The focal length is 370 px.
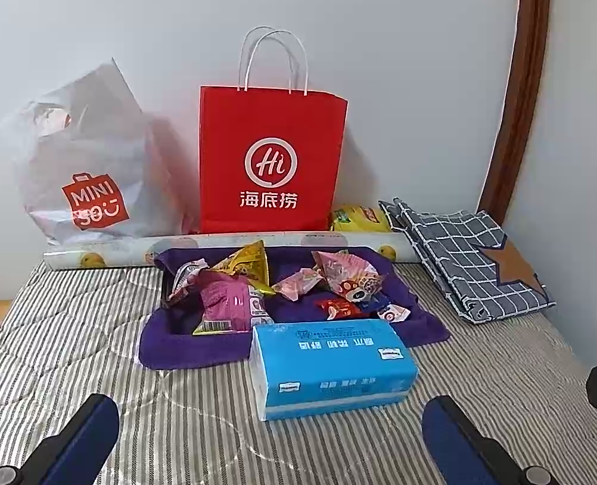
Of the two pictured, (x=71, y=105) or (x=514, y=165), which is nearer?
(x=71, y=105)

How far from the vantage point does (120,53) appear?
1.691ft

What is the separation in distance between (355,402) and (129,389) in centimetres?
23.3

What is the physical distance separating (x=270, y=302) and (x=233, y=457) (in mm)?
240

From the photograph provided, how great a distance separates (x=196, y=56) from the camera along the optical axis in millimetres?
557

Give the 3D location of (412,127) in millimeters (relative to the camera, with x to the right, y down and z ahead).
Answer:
(240, -246, 722)

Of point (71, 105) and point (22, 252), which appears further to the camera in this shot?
point (22, 252)

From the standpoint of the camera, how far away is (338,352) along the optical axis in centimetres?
33.7

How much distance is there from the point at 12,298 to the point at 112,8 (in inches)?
26.41

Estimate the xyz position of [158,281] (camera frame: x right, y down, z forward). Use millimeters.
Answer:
(-207, 55, 513)

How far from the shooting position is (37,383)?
0.304 meters

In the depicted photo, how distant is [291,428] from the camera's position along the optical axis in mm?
314

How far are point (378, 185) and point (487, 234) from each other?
0.851 ft

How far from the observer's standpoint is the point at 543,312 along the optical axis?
58.1cm

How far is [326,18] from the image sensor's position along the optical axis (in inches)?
22.64

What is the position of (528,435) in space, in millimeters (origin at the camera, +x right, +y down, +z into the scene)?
(277, 211, 322)

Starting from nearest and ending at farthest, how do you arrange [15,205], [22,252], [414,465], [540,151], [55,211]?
1. [414,465]
2. [55,211]
3. [15,205]
4. [22,252]
5. [540,151]

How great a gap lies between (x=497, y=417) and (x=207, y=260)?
453mm

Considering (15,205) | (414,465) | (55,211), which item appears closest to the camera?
(414,465)

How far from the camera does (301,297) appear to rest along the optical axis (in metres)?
0.513

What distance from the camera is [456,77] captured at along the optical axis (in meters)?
0.682

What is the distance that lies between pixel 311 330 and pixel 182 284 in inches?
6.23

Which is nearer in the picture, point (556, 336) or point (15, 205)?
point (556, 336)
